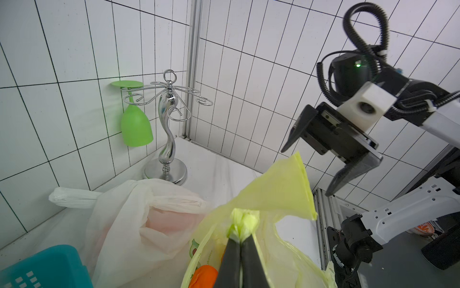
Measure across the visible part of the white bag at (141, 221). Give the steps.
Actual size ~ 18.7 cm
Edge pixels: (126, 181), (158, 266)
Apparent size = sqrt((158 - 126)**2 + (266 - 181)**2) = 91 px
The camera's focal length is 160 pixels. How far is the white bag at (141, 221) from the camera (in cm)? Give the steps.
Distance = focal length * actual size / apparent size = 160 * 18.7 / 91 = 32.9 cm
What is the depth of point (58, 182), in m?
0.403
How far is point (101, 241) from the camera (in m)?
0.321
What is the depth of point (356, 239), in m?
0.424
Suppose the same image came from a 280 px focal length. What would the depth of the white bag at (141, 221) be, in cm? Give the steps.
Distance = focal length * actual size / apparent size = 280 * 18.7 / 91 = 57.5 cm
